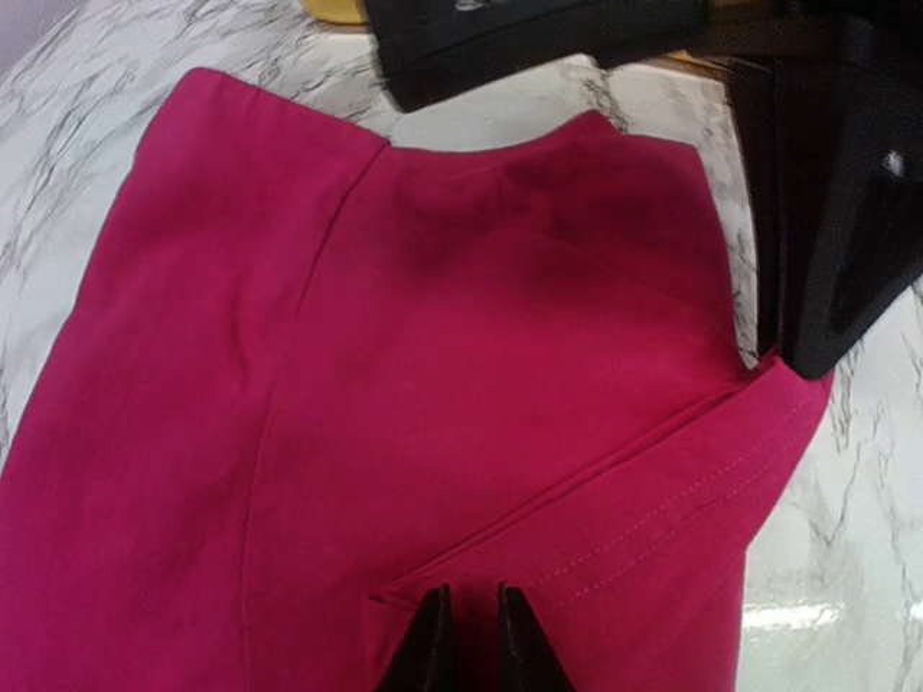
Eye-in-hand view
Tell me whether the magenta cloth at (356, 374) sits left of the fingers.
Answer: yes
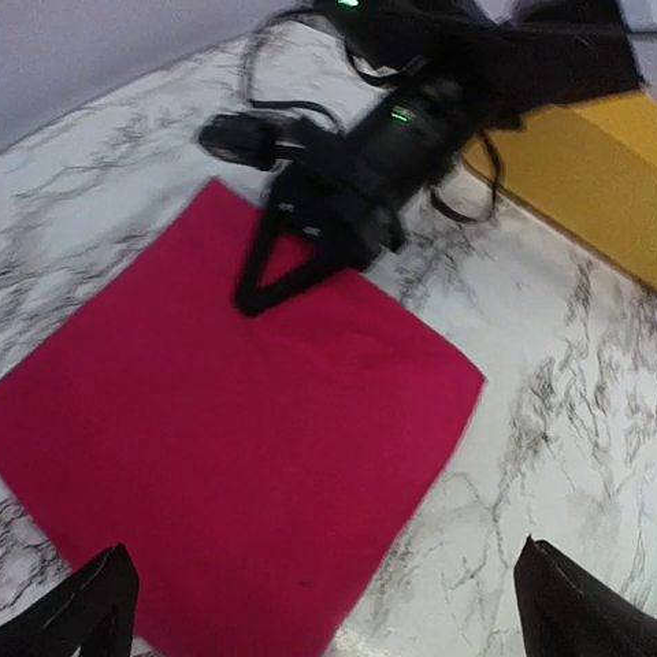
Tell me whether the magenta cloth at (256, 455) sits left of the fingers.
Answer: yes
